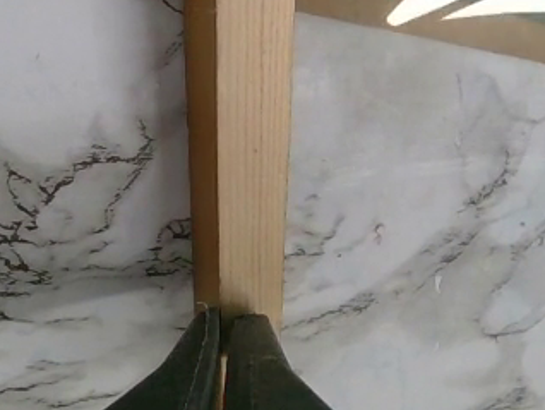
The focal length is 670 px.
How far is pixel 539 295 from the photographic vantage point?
0.22 m

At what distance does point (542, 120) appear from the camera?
0.614ft

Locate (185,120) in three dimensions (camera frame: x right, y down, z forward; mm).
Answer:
(-19, -18, 146)

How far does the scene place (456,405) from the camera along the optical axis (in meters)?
0.23

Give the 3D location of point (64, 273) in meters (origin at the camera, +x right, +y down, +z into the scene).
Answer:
(-0.047, 0.016, 0.151)

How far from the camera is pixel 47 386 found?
163mm

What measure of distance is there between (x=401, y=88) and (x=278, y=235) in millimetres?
51

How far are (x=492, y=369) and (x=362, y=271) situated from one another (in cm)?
7.9

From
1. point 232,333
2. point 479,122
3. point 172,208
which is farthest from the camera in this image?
point 479,122

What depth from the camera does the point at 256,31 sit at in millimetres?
122

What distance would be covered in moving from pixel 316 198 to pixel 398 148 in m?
0.03

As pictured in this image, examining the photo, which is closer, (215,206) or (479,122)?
(215,206)

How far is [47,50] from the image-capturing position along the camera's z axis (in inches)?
5.06

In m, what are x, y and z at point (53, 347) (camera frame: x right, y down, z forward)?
(-0.053, 0.034, 0.158)

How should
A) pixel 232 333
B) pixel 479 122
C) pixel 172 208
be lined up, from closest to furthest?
pixel 232 333 < pixel 172 208 < pixel 479 122

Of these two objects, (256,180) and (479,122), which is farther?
(479,122)

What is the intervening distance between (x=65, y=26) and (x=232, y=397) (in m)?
0.08

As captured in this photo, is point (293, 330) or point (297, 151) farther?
point (293, 330)

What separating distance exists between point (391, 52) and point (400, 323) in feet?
0.28

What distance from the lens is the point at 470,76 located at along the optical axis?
0.17m

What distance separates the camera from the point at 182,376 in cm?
10.1

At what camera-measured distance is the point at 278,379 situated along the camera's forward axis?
0.10 metres
